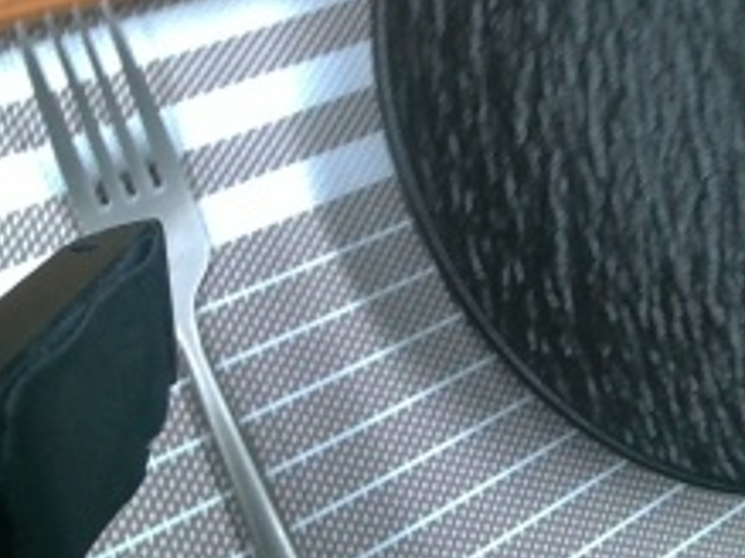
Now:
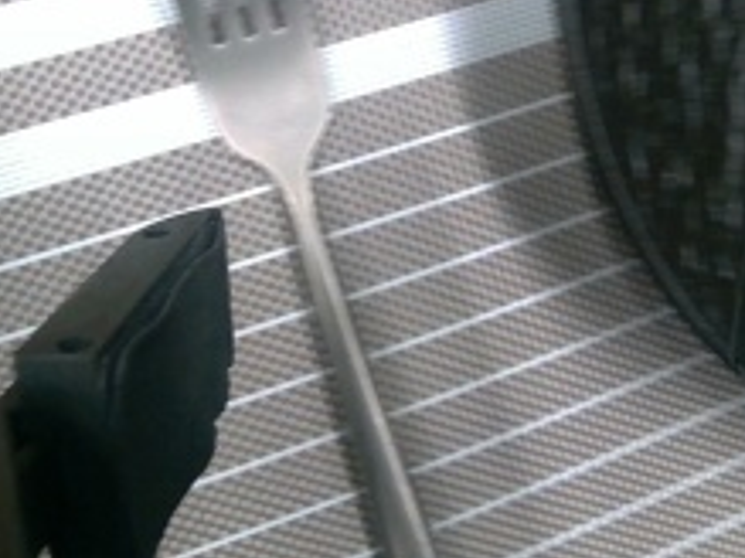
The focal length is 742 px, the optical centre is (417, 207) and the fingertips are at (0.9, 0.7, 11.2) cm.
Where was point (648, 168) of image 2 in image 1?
[482, 268]
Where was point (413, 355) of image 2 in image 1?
[306, 468]
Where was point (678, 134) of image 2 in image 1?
[509, 237]
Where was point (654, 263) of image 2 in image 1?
[505, 352]
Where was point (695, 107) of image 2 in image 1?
[519, 214]
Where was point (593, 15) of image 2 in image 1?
[420, 149]
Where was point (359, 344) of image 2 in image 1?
[254, 463]
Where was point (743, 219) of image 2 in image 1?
[577, 303]
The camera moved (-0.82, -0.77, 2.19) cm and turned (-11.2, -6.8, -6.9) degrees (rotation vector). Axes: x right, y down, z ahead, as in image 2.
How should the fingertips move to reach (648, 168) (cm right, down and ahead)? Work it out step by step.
Match in image 1: (482, 268)
Lens distortion: small
Corrected for the turn = (482, 268) rotated by (11.2, 6.8, 6.9) degrees = (573, 135)
Disparity in x = 573 - 648 = -75 px
Pixels from centre = 573 - 417 = 156 px
Depth = (focal length * move right - pixels from centre * move ahead) / disparity = (742 * (-0.82) - 156 * 2.19) / (-75) = (-608.44 - 341.64) / (-75) = -950.08 / (-75) = 12.7 cm
Right of the camera = (x - centre x) * depth / focal length = (648 - 417) * 12.7 / 742 = 4.0 cm
Down from the camera = (y - centre y) * depth / focal length = (168 - 207) * 12.7 / 742 = -0.7 cm
From the fingertips = (right, down, depth) - fingertips = (4.0, -0.7, 12.7) - (0.9, 0.7, 11.2) = (3.1, -1.4, 1.5) cm
Between the fingers? no
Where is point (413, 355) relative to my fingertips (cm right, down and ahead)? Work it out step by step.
Match in image 1: (306, 468)
Lens distortion: small
Corrected for the turn = (306, 468) rotated by (11.2, 6.8, 6.9) degrees = (378, 303)
Disparity in y = 303 - 355 = -52 px
Pixels from centre = 303 - 207 = 96 px
Depth = (focal length * move down - pixels from centre * move ahead) / disparity = (742 * (-0.77) - 96 * 2.19) / (-52) = (-571.34 - 210.24) / (-52) = -781.58 / (-52) = 15.0 cm
Right of the camera = (x - centre x) * depth / focal length = (413 - 417) * 15.0 / 742 = -0.1 cm
Down from the camera = (y - centre y) * depth / focal length = (355 - 207) * 15.0 / 742 = 3.0 cm
From the fingertips = (right, down, depth) - fingertips = (-0.1, 3.0, 15.0) - (0.9, 0.7, 11.2) = (-1.0, 2.3, 3.8) cm
Between the fingers? no
